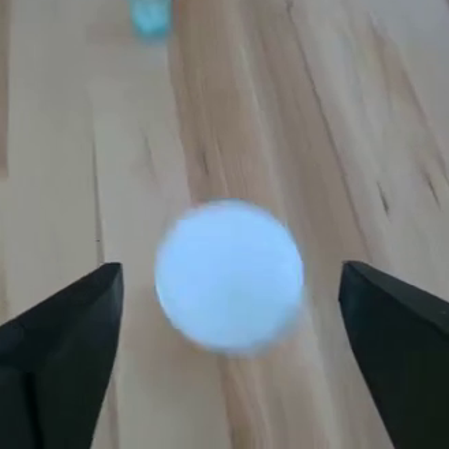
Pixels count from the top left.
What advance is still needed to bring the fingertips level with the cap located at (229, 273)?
approx. 0.8 inches

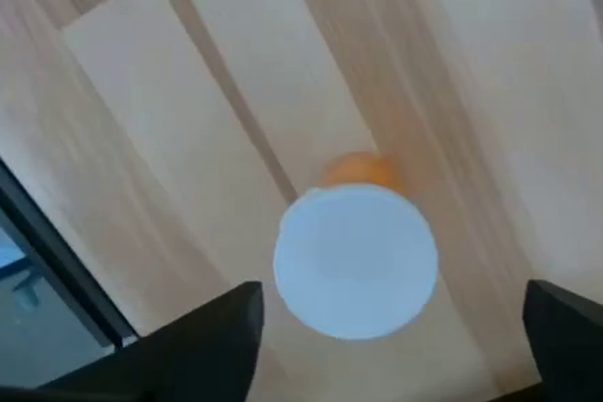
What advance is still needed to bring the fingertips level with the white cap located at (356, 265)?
approx. 0.4 inches

